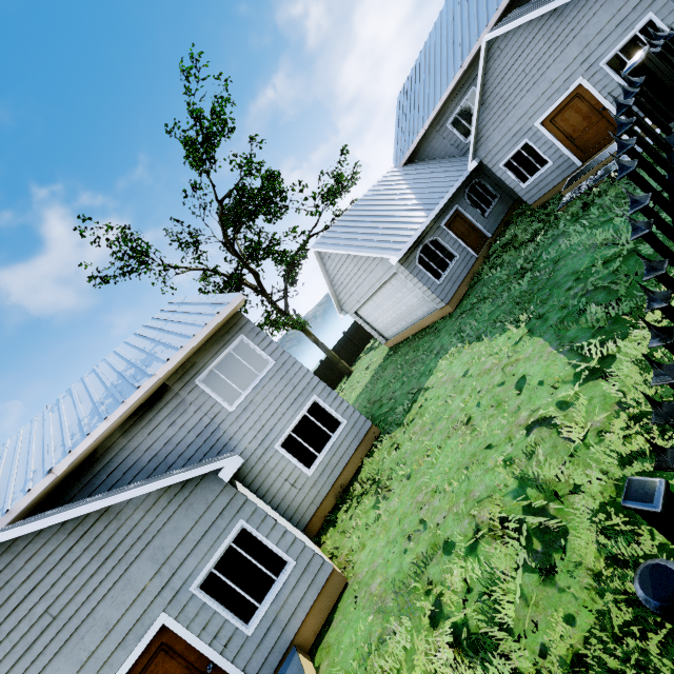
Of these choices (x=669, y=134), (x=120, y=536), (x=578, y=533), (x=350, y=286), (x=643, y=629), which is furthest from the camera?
(x=350, y=286)

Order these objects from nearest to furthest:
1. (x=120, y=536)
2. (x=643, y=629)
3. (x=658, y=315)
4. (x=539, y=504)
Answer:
1. (x=643, y=629)
2. (x=539, y=504)
3. (x=658, y=315)
4. (x=120, y=536)

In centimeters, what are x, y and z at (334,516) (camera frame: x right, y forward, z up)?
(-8, 962, -513)

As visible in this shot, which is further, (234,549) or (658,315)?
(234,549)

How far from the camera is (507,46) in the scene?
11.0 meters

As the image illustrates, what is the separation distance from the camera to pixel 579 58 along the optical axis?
10188 mm

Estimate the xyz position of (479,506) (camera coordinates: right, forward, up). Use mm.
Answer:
(2304, 5441, -2729)

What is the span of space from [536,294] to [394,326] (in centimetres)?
901

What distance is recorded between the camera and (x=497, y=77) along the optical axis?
1167cm

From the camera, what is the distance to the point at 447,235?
15.1 m

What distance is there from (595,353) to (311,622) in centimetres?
720

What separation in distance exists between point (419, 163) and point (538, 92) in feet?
24.6

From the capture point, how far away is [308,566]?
6.68 m

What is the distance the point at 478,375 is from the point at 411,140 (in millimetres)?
14768

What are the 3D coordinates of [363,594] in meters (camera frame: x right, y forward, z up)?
(0.49, 6.21, -4.74)

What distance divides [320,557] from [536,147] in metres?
14.9

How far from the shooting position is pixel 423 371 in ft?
39.3

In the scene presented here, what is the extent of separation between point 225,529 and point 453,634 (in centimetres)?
416

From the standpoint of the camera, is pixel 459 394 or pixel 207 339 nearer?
pixel 459 394

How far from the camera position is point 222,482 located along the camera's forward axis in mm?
6629

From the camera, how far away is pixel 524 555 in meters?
4.27

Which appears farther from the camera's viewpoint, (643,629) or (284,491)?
(284,491)

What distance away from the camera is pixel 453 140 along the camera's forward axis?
16906 millimetres
